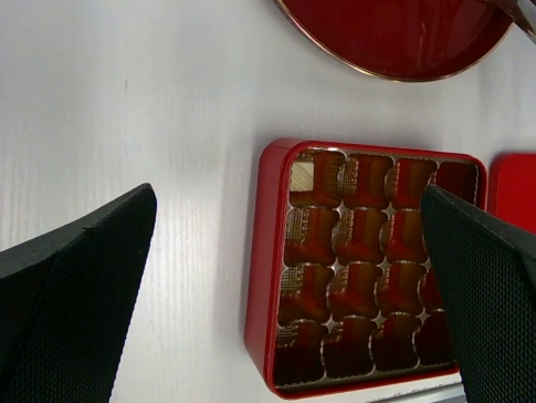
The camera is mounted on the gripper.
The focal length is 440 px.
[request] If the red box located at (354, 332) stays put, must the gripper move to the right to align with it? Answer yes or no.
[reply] Yes
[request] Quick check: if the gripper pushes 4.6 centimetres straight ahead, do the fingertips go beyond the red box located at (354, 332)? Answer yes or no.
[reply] Yes
